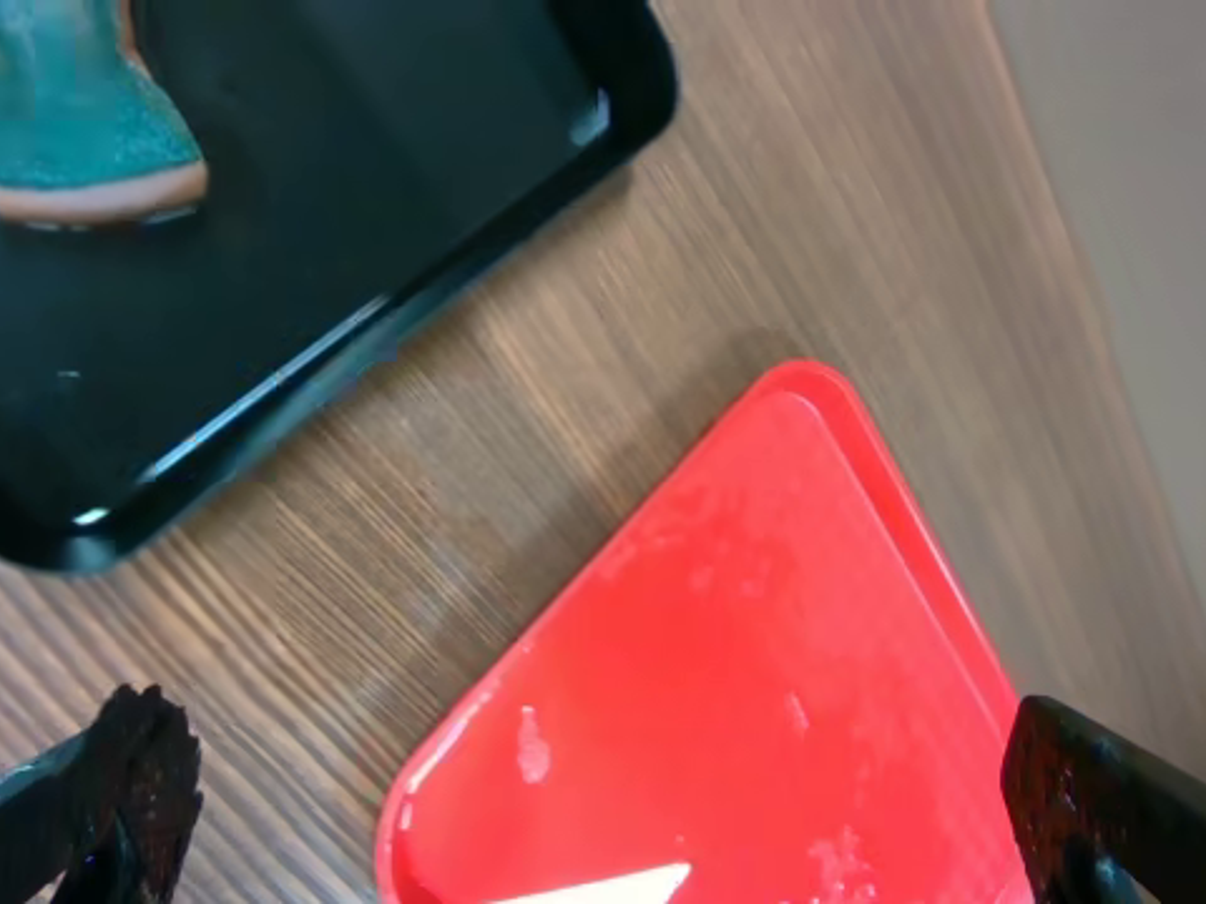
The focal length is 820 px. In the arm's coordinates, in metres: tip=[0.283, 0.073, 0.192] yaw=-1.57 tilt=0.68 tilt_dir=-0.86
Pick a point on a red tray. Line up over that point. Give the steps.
Red tray: pixel (749, 656)
Going straight down, the gripper lands at: (268, 536)
Error right in the picture ≈ 0.214 m
Error up in the picture ≈ -0.070 m
Picture right, in the arm's axes = (cos(yaw), sin(yaw)) = (cos(-1.57), sin(-1.57)) = (0.001, -1.000)
Picture up, in the arm's axes = (-sin(yaw), cos(yaw)) = (1.000, 0.001)
Move = error right × picture right + error up × picture up = 0.214 × (0.001, -1.000) + (-0.070) × (1.000, 0.001) = (-0.070, -0.214) m
New position = tip + move = (0.283, 0.073) + (-0.070, -0.214) = (0.213, -0.141) m
Distance to move = √((-0.070)² + (-0.214)²) = 0.225 m
Already lined up (within 0.02 m)? 0.225 ≥ 0.02, so no
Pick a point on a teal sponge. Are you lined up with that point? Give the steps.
Teal sponge: pixel (46, 126)
Going straight down, the gripper lands at: (268, 536)
Error right in the picture ≈ -0.060 m
Error up in the picture ≈ 0.112 m
Picture right, in the arm's axes = (cos(yaw), sin(yaw)) = (cos(-1.57), sin(-1.57)) = (0.001, -1.000)
Picture up, in the arm's axes = (-sin(yaw), cos(yaw)) = (1.000, 0.001)
Move = error right × picture right + error up × picture up = -0.060 × (0.001, -1.000) + 0.112 × (1.000, 0.001) = (0.112, 0.060) m
New position = tip + move = (0.283, 0.073) + (0.112, 0.060) = (0.395, 0.133) m
Distance to move = √(0.112² + 0.060²) = 0.127 m
Lined up (within 0.02 m)? 0.127 ≥ 0.02, so no
